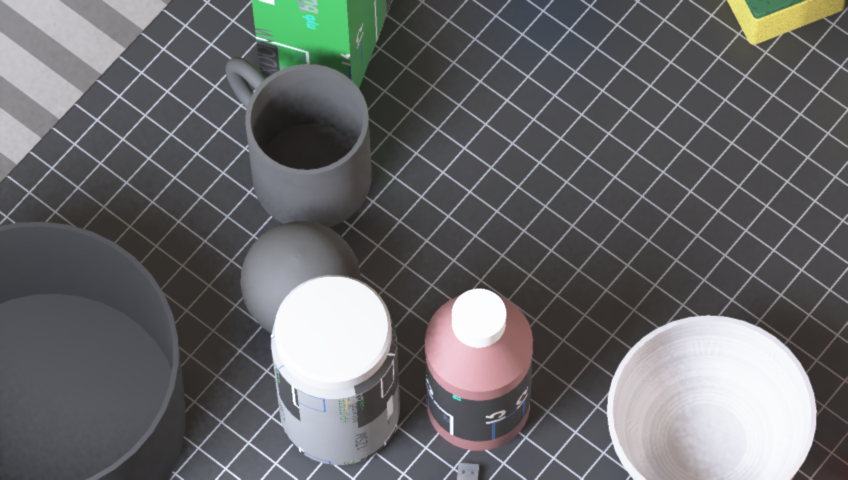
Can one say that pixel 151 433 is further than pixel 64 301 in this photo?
No

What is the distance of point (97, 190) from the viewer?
2.228 m

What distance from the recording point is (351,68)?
2209 mm

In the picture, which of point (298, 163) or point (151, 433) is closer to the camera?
point (151, 433)

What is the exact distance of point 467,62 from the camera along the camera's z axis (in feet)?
7.420

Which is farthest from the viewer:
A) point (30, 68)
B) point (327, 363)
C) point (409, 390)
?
point (30, 68)

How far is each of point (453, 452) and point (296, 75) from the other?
24.3 centimetres

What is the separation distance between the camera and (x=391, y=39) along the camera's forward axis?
2269 mm

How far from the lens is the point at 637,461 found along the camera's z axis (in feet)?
6.994

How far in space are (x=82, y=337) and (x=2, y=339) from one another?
4.8 cm

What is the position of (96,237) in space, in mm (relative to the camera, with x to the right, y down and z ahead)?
(-189, -1, 2111)

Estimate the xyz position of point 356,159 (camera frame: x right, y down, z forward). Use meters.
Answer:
(-0.040, -0.047, 2.160)

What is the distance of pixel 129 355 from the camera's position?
7.147 feet

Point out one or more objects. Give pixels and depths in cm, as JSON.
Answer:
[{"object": "mug", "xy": [305, 141], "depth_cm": 223.6}, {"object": "jar", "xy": [336, 370], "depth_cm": 203.8}]

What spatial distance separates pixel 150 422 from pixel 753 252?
0.376 meters

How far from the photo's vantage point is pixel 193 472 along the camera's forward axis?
2.152 m

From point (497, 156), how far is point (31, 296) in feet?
0.968

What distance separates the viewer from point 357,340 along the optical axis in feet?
6.710
